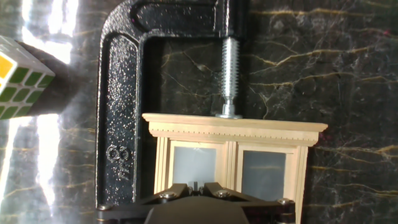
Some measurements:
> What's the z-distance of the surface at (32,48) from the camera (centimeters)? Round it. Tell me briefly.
Roughly 27 cm.
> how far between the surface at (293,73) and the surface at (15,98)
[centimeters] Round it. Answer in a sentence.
They're about 25 cm apart.
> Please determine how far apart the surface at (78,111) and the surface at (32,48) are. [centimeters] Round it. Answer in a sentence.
They're about 7 cm apart.
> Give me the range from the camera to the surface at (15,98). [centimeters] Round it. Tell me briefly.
Depth: 24 cm.
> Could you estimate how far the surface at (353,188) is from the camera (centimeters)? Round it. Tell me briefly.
Depth: 27 cm.
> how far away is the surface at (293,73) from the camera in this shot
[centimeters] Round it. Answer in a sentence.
It's roughly 27 cm from the lens.
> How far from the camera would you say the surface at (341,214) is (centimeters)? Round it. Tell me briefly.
About 27 cm from the camera.
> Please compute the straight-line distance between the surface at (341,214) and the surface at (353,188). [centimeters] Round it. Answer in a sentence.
That's roughly 3 cm.
